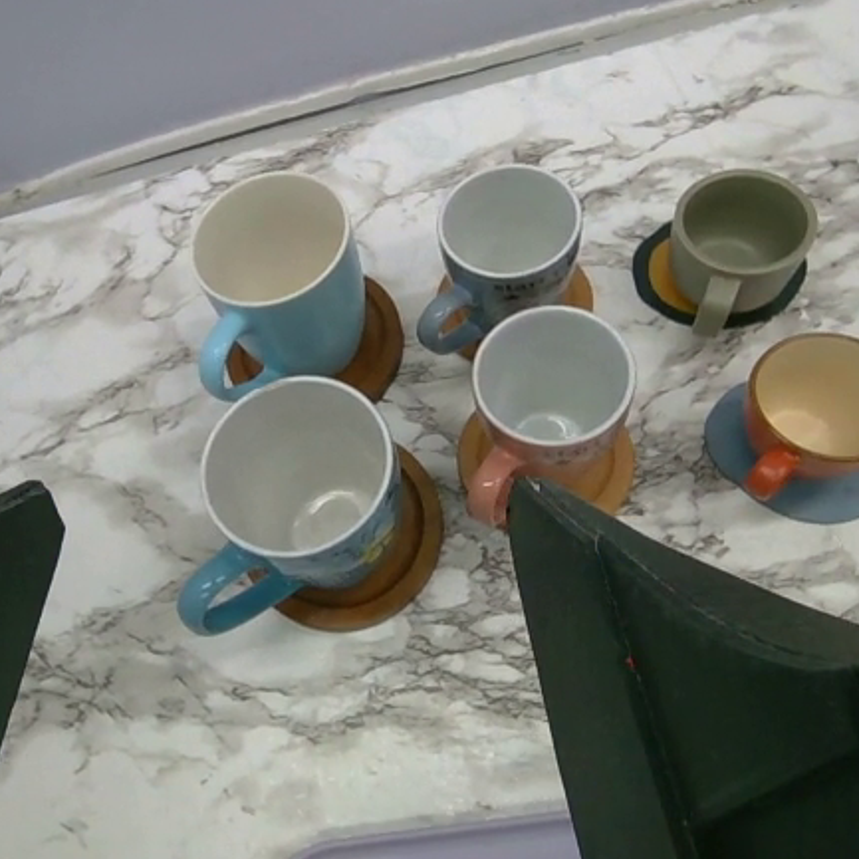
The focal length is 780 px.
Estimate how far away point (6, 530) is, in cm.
12.4
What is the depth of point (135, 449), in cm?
47.6
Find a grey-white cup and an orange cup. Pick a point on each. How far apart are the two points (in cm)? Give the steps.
Grey-white cup: pixel (744, 225), depth ~ 42.7 cm
Orange cup: pixel (830, 403), depth ~ 35.3 cm
Difference in the image plane ~ 9.8 cm
Depth difference = 42.7 - 35.3 = 7.4 cm
Straight-line distance = sqrt(difference in the image plane**2 + depth difference**2) = sqrt(9.8**2 + 7.4**2) = 12.3 cm
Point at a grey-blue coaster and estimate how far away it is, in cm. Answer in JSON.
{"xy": [842, 498], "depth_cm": 37.3}
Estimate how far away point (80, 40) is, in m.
0.533
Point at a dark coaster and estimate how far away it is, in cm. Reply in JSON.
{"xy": [653, 278], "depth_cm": 45.1}
